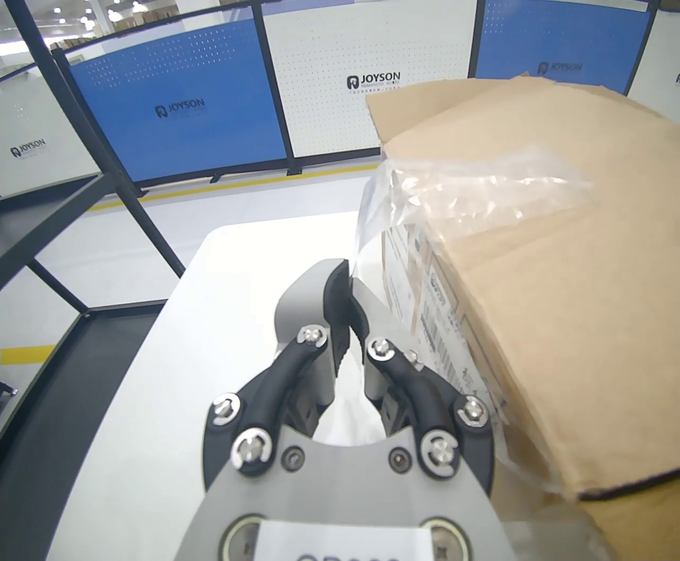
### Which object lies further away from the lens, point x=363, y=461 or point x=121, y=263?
point x=121, y=263

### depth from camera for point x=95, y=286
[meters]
roughly 1.45 m

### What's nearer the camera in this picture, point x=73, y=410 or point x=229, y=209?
point x=73, y=410

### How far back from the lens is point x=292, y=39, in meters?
roughly 1.77 m

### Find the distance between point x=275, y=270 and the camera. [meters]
roughly 0.37 m

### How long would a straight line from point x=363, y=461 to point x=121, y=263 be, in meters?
roughly 2.14 m

